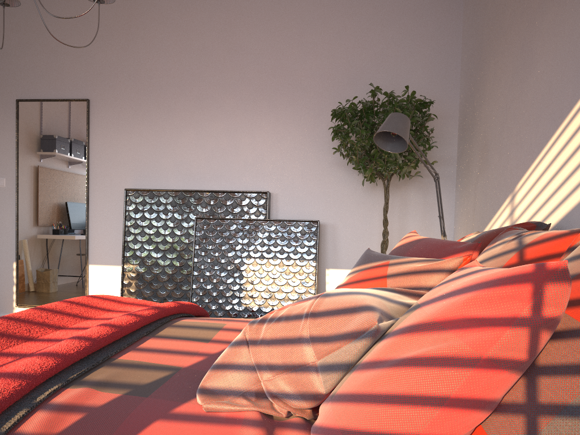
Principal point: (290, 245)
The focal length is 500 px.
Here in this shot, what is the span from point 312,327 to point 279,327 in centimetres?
12

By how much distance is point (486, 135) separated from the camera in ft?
10.1

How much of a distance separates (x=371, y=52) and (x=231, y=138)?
1332 mm

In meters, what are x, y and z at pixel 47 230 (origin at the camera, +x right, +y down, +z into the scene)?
(-2.15, -0.13, 4.46)

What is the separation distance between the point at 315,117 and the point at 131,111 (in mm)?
1591

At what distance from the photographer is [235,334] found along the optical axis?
6.61 ft

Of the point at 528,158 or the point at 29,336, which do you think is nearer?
the point at 29,336

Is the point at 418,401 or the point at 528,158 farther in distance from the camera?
the point at 528,158

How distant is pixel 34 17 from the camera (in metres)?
4.41

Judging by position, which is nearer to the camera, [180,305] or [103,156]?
[180,305]

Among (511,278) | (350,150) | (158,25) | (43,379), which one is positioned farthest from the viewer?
(158,25)

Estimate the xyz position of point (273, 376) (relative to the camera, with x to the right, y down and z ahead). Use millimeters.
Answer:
(-41, 332, 1262)

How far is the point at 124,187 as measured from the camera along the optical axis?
4366 mm

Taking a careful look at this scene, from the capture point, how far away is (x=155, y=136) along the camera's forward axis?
4311 millimetres

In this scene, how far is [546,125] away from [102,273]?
12.0 ft

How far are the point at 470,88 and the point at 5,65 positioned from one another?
395 centimetres

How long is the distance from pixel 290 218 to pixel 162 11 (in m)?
2.07

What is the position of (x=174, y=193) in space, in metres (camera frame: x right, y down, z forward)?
(-0.98, -0.43, 4.23)

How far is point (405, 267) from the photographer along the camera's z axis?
6.04 ft

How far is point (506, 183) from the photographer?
8.63ft

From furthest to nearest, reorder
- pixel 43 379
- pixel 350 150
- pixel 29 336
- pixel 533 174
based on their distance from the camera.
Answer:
pixel 350 150 → pixel 533 174 → pixel 29 336 → pixel 43 379

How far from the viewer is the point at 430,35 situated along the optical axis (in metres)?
3.98

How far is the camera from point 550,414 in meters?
0.81
